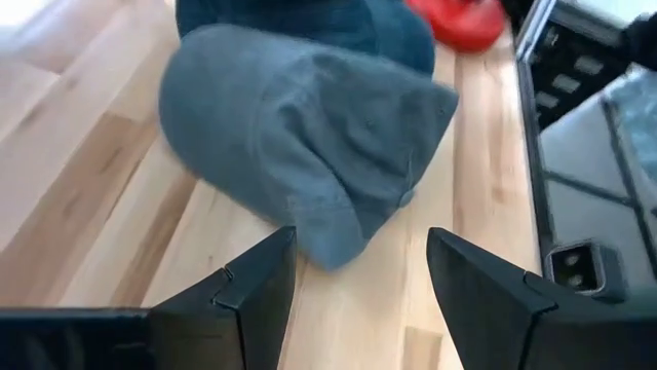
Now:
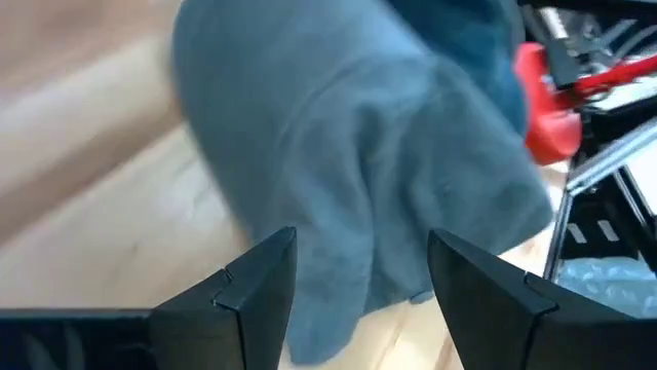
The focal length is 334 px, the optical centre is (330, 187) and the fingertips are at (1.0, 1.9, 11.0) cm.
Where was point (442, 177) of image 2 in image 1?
[364, 116]
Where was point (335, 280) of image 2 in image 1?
[322, 212]
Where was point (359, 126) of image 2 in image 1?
[287, 119]
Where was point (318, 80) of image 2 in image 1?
[252, 107]
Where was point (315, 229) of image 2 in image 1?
[295, 191]
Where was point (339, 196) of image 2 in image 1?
[298, 164]
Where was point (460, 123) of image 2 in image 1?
[352, 79]
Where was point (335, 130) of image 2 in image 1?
[275, 129]
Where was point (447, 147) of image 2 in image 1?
[354, 97]
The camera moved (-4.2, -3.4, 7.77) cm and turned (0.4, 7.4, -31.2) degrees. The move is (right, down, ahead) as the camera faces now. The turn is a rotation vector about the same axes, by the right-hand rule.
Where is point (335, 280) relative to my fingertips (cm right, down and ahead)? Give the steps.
In image 1: (322, 212)
Lens distortion: small
Without the rotation = (322, 212) rotated by (-0.4, -7.4, 31.2) degrees = (268, 195)
Parallax in y = 195 - 280 = -85 px
Pixels from centre = 195 - 187 = 8 px
Depth = (focal length · move down - pixels from centre · move ahead) / parallax = (334 · (-3.4) - 8 · 7.77) / (-85) = (-1135.6 - 62.16) / (-85) = -1197.76 / (-85) = 14.1 cm
Right of the camera = (x - centre x) · depth / focal length = (335 - 330) · 14.1 / 334 = 0.2 cm
Down from the camera = (y - centre y) · depth / focal length = (280 - 187) · 14.1 / 334 = 3.9 cm
From the fingertips = (right, down, depth) - fingertips = (0.2, 3.9, 14.1) - (1.0, 1.9, 11.0) = (-0.8, 2.0, 3.1) cm
Between the fingers? no
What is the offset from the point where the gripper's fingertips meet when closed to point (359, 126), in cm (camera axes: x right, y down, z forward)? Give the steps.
In image 1: (287, 119)
Lens distortion: small
Without the rotation = (287, 119) rotated by (-0.4, -7.4, 31.2) degrees = (286, 96)
Parallax in x = 286 - 359 = -73 px
Pixels from centre = 286 - 330 = -44 px
Depth = (focal length · move right - pixels from centre · move ahead) / parallax = (334 · (-4.2) - (-44) · 7.77) / (-73) = (-1402.8 - (-341.88)) / (-73) = -1060.92 / (-73) = 14.5 cm
Right of the camera = (x - centre x) · depth / focal length = (359 - 330) · 14.5 / 334 = 1.3 cm
Down from the camera = (y - centre y) · depth / focal length = (126 - 187) · 14.5 / 334 = -2.6 cm
From the fingertips = (right, down, depth) - fingertips = (1.3, -2.6, 14.5) - (1.0, 1.9, 11.0) = (0.3, -4.5, 3.5) cm
Between the fingers? no
